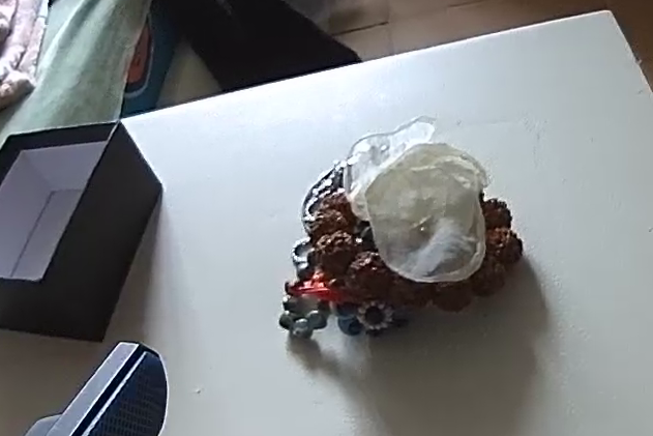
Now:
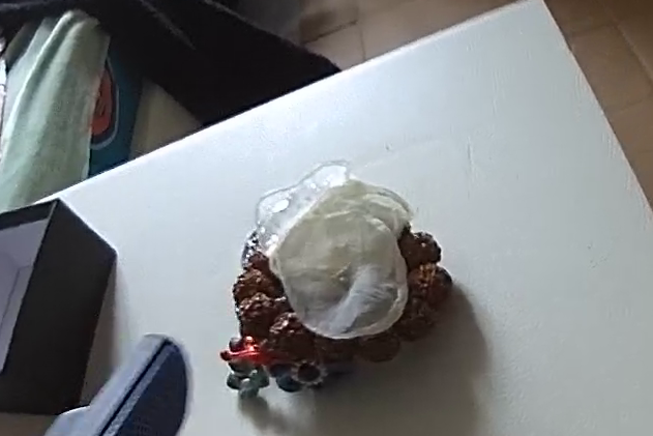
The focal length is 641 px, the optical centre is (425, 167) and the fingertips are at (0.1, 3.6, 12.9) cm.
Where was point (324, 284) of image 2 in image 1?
[405, 231]
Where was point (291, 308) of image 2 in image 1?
[374, 247]
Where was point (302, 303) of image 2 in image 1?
[385, 245]
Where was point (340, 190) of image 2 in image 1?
[427, 147]
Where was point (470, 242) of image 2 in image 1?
[535, 216]
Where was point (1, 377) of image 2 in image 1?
[34, 288]
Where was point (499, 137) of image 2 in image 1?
[568, 126]
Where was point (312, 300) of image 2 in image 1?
[393, 244]
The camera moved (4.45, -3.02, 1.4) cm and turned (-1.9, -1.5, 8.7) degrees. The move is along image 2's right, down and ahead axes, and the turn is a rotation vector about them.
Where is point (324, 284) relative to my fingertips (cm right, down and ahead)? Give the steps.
Same point in image 1: (405, 231)
Lens distortion: small
Without the rotation = (405, 231) rotated by (1.9, 1.5, -8.7) degrees = (430, 211)
Shift in x = 430 - 324 = 106 px
Pixels from centre = 430 - 425 = 5 px
Depth = (focal length × move right - pixels from centre × move ahead) / shift = (641 × 4.45 - 5 × 1.4) / 106 = (2852.45 - 7) / 106 = 2845.45 / 106 = 26.8 cm
Right of the camera = (x - centre x) × depth / focal length = (324 - 425) × 26.8 / 641 = -4.2 cm
Down from the camera = (y - centre y) × depth / focal length = (284 - 167) × 26.8 / 641 = 4.9 cm
Offset = (right, down, depth) - fingertips = (-4.2, 4.9, 26.8) - (0.1, 3.6, 12.9) = (-4.3, 1.3, 13.9) cm
If I closed now, would that point be between the fingertips? no
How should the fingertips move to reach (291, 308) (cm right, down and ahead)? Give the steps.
Same point in image 1: (374, 247)
Lens distortion: small
Without the rotation = (374, 247) rotated by (1.9, 1.5, -8.7) degrees = (402, 231)
Shift in x = 402 - 291 = 111 px
Pixels from centre = 402 - 425 = -23 px
Depth = (focal length × move right - pixels from centre × move ahead) / shift = (641 × 4.45 - (-23) × 1.4) / 111 = (2852.45 - (-32.2)) / 111 = 2884.65 / 111 = 26.0 cm
Right of the camera ≈ -5.6 cm
Down from the camera ≈ 5.9 cm
Offset = (right, down, depth) - fingertips = (-5.6, 5.9, 26.0) - (0.1, 3.6, 12.9) = (-5.7, 2.3, 13.1) cm
If I closed now, would that point be between the fingertips? no
